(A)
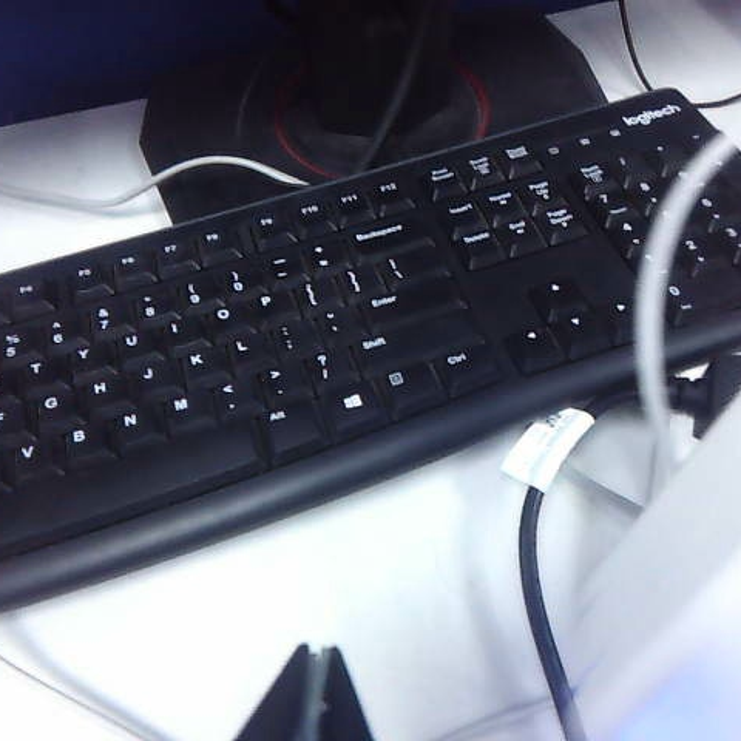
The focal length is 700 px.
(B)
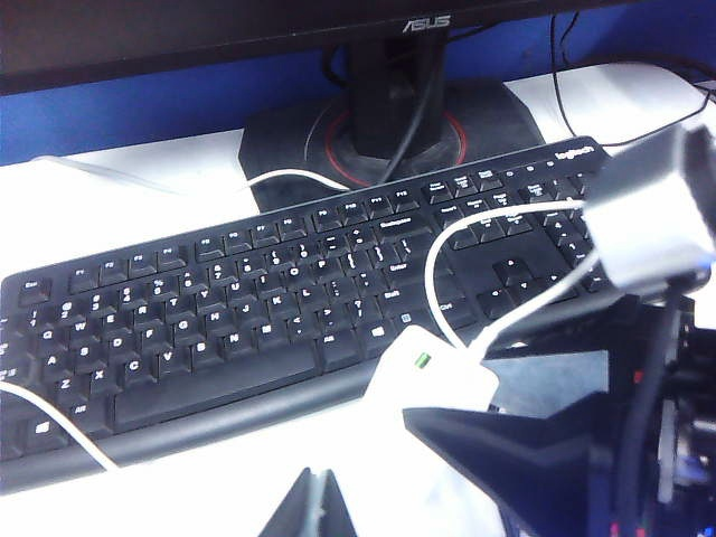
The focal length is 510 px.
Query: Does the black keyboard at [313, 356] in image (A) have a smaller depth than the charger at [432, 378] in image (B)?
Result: No.
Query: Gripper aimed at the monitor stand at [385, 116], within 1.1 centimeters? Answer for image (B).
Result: No.
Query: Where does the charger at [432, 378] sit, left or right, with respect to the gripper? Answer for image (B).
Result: right
